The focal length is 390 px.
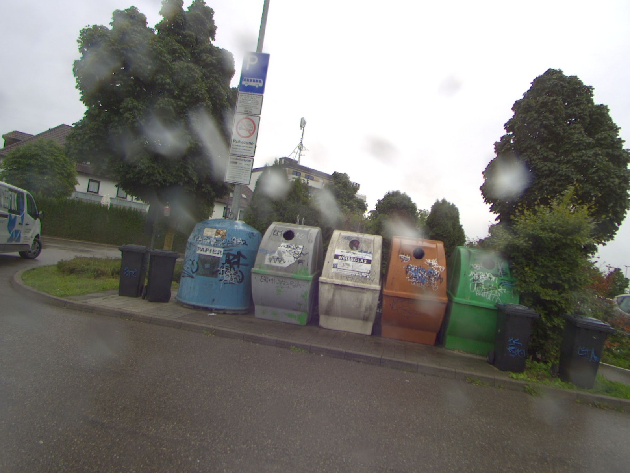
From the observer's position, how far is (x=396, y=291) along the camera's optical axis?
6.14m

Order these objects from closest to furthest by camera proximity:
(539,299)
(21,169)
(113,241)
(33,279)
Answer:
(539,299), (33,279), (113,241), (21,169)

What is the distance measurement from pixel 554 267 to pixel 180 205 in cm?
913

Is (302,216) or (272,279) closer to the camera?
(272,279)

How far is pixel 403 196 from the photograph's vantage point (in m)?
50.5

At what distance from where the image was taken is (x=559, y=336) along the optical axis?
5.71 metres

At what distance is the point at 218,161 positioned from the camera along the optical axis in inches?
433

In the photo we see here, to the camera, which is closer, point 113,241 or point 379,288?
point 379,288

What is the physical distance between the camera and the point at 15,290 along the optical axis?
734cm

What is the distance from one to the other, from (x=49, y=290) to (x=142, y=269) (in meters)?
1.57

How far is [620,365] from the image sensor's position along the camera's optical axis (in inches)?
294

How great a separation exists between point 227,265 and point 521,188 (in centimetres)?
755

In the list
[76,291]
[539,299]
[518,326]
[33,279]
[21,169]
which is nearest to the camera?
[518,326]

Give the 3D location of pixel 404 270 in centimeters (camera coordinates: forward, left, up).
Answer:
(616, -144, -53)

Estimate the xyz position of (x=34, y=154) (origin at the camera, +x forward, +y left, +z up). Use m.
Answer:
(32.65, 22.16, 6.24)

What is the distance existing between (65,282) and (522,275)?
28.0 feet

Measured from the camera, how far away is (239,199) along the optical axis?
62.0 metres

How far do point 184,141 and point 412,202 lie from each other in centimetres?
4522

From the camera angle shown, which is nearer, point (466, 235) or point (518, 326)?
point (518, 326)

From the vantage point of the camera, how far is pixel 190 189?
10.2m

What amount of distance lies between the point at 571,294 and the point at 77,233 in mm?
33102

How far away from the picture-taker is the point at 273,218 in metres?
8.64

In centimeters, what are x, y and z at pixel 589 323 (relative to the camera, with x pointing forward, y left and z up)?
(491, -366, -112)
